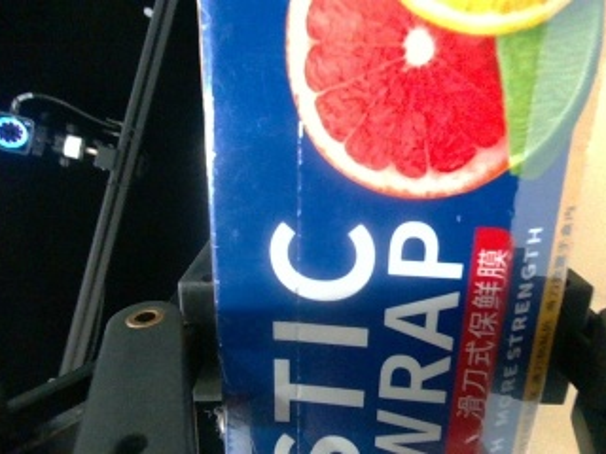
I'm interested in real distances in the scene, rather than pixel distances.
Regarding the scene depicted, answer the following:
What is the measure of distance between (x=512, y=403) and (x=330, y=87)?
0.062m

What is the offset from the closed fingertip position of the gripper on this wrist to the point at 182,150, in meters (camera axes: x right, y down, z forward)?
(-0.275, -0.174, 0.799)

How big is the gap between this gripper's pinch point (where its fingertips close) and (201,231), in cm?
89.8

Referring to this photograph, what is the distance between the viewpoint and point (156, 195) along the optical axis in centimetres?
91.2

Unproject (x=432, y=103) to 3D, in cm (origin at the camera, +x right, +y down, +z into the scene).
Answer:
(1.9, -1.8, 5.9)

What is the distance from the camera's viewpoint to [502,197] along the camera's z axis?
0.061m

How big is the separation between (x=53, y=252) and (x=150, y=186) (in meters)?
0.241

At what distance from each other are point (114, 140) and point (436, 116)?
0.930m

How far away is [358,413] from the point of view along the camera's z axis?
75mm

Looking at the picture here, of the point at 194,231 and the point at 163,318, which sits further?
the point at 194,231

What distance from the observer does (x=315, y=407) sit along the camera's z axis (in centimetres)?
7.6

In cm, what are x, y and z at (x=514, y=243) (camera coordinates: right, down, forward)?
(3.3, 0.3, 6.3)

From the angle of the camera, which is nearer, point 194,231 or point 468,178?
point 468,178

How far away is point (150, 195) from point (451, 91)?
0.921m

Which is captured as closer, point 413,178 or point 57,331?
point 413,178

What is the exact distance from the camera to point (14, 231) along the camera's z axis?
857 millimetres

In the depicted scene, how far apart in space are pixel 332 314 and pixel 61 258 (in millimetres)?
972

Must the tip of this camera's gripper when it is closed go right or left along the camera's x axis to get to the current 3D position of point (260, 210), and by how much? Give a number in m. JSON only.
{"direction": "left", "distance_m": 0.021}

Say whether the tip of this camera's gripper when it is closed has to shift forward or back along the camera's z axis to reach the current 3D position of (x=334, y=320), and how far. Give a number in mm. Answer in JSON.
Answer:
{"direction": "back", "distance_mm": 41}

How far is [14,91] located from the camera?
805 millimetres

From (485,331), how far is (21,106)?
0.973 meters

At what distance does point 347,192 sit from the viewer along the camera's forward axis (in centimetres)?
6.4

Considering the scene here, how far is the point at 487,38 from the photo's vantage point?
5.5 cm

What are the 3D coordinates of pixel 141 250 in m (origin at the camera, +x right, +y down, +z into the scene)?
(-0.357, 0.052, 0.928)

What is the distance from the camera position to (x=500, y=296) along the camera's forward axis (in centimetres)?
6.5
